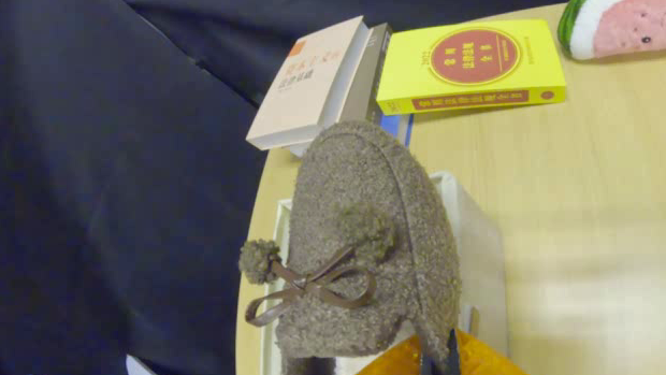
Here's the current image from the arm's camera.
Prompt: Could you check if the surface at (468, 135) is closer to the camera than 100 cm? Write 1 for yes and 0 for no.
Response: 1

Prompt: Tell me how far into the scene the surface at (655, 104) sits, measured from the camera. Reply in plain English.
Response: Approximately 29.2 cm.

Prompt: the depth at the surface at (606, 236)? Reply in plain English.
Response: Around 27.7 cm.

